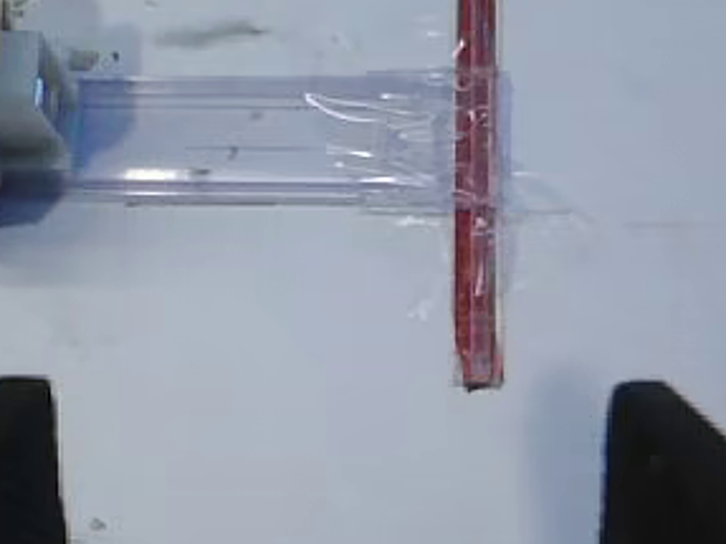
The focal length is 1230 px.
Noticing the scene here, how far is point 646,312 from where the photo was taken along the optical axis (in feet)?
1.025

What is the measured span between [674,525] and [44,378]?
0.241 metres

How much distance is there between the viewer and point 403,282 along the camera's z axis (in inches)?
12.55

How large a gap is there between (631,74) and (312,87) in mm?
87

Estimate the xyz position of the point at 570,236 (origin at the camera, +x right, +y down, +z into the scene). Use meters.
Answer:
(0.053, -0.009, 0.320)

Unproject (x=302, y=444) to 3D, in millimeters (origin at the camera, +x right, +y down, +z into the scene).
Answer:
(-15, 42, 308)

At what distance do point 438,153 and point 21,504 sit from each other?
23.3 cm

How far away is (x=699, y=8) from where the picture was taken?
337 mm

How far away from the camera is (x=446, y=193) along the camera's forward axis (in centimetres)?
32.5

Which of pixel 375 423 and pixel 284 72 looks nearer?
pixel 375 423

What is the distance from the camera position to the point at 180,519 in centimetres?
30.5

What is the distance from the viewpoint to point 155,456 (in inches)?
12.20

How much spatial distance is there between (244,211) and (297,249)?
0.018 metres

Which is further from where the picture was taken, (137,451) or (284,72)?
(284,72)

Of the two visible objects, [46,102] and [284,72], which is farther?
[284,72]

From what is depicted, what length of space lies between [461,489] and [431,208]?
0.234 feet

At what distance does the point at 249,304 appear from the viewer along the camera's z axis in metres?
0.320

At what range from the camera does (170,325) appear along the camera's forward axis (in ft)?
1.048

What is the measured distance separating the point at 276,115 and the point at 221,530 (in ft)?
0.359

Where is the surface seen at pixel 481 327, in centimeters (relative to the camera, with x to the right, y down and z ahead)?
(3.0, 1.4, 31.4)

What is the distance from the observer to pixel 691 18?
33.6 centimetres
